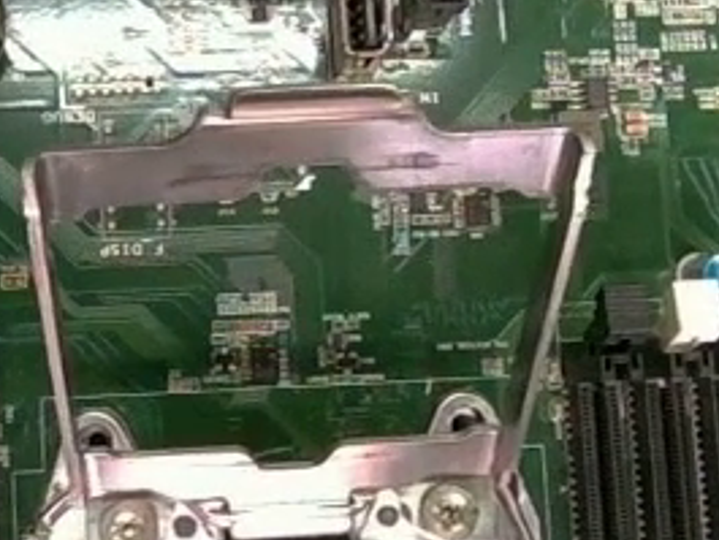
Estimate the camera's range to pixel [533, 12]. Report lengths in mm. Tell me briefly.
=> Looks like 177 mm.
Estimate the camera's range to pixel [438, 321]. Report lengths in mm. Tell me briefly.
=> Looks like 168 mm.
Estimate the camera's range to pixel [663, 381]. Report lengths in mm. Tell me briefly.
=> Looks like 167 mm.
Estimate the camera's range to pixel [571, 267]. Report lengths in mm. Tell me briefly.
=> Looks like 172 mm.
